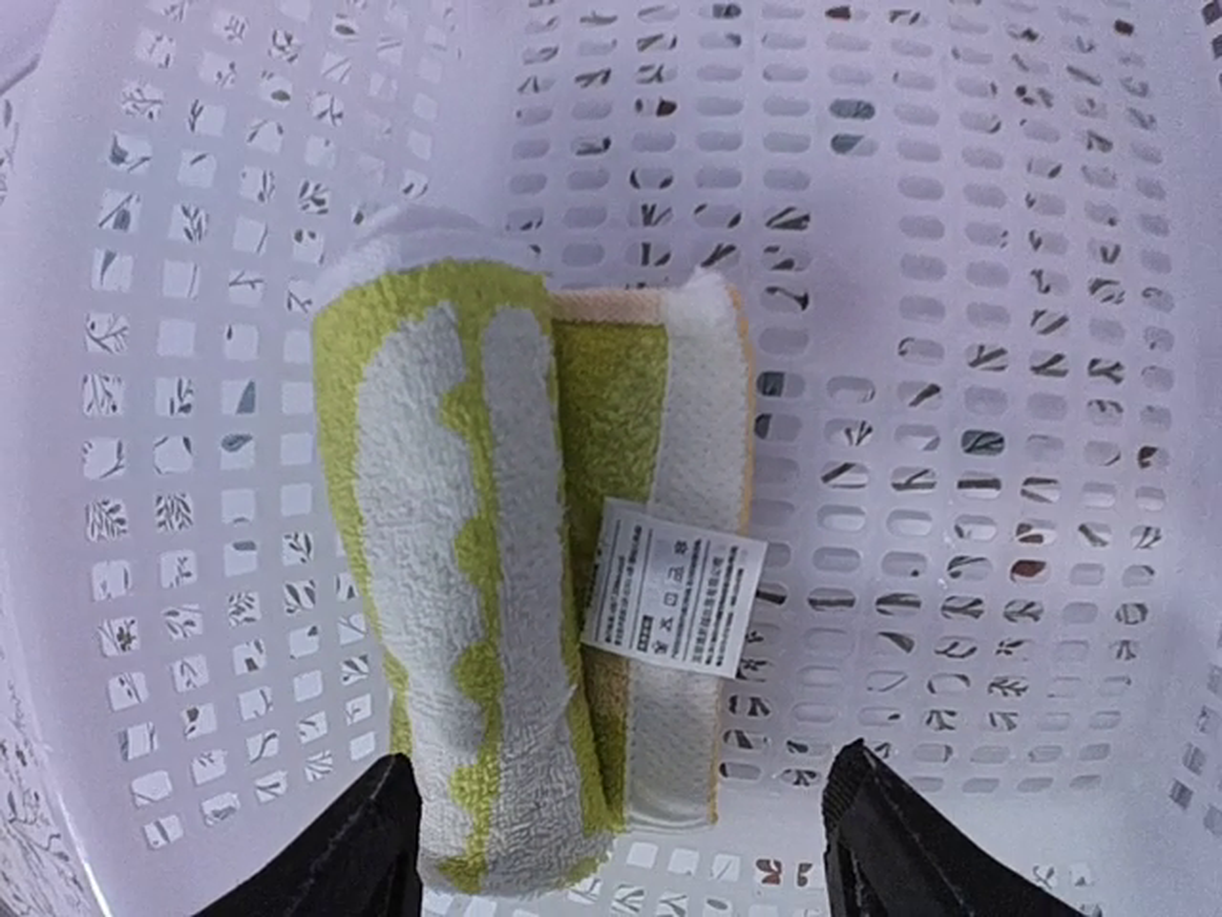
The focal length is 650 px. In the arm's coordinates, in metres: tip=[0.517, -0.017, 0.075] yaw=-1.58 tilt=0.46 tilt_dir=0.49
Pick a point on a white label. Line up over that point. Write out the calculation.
White label: pixel (676, 583)
Going straight down, the gripper lands at: (657, 706)
Gap right in the picture: about 0.004 m
Gap up in the picture: about 0.026 m
Picture right, in the arm's axes = (cos(yaw), sin(yaw)) = (cos(-1.58), sin(-1.58)) = (-0.009, -1.000)
Picture up, in the arm's axes = (-sin(yaw), cos(yaw)) = (1.000, -0.009)
Move = gap right * picture right + gap up * picture up = 0.004 * (-0.009, -1.000) + 0.026 * (1.000, -0.009) = (0.026, -0.004) m
New position = tip + move = (0.517, -0.017) + (0.026, -0.004) = (0.543, -0.021) m
Distance to move = sqrt(0.026^2 + (-0.004)^2) = 0.026 m
Lined up before the move (within 0.02 m)? 0.026 >= 0.02, so no
